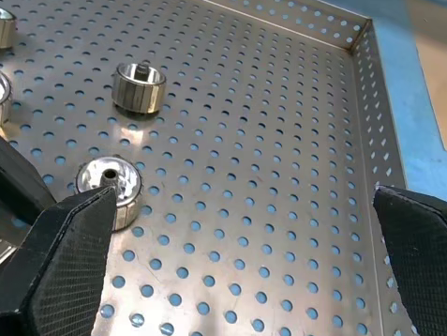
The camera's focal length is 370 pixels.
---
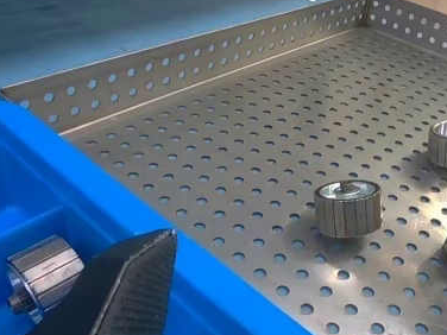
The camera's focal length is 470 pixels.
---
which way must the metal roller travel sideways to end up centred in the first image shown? right
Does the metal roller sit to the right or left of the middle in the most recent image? right
